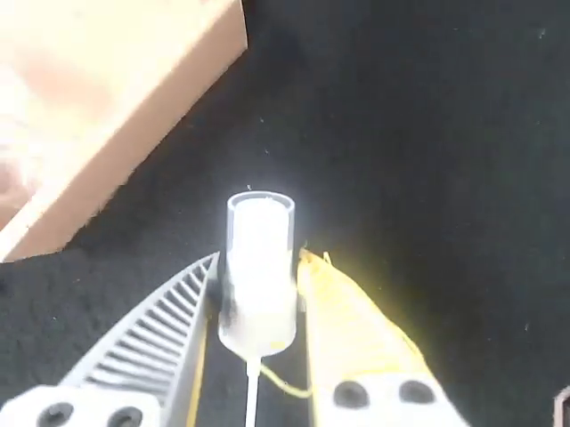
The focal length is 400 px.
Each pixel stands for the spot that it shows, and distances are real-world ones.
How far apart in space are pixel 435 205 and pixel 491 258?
41 millimetres

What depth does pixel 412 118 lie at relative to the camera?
8.98 inches

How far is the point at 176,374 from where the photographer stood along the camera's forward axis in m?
0.085

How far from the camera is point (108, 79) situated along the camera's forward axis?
23.8 cm

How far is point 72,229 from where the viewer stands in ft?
0.741

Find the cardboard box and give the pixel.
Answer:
(108, 116)

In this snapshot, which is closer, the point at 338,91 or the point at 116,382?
the point at 116,382

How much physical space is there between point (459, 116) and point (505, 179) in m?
0.043

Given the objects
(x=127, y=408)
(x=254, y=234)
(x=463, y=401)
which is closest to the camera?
(x=127, y=408)

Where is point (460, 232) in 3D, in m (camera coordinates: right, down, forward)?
(0.103, 0.013, 0.224)

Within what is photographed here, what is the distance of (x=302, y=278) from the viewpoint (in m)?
0.120

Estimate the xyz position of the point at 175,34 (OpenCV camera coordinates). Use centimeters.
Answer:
(-5.7, -10.1, 23.4)

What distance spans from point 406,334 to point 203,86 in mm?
177

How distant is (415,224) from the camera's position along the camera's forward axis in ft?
0.738

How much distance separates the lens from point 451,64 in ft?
0.751

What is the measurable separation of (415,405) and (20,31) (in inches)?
11.18

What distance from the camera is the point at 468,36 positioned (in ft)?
0.752

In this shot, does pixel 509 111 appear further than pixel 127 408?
Yes
